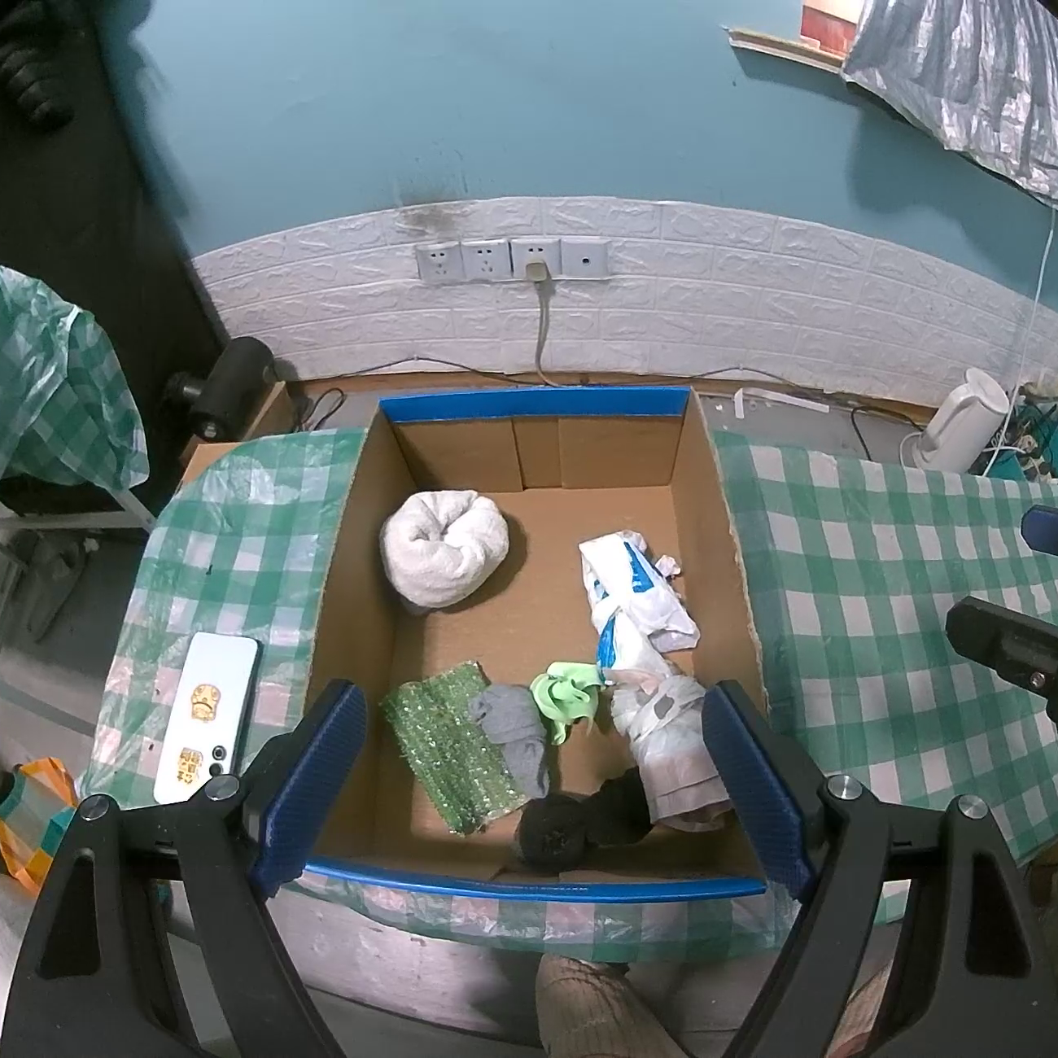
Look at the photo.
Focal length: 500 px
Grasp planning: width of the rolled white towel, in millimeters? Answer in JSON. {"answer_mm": 94}
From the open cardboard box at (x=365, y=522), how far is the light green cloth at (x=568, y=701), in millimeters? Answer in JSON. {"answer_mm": 171}
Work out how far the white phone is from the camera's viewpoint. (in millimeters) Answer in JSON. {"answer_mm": 325}
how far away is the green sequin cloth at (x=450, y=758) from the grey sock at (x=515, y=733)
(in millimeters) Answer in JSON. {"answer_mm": 47}
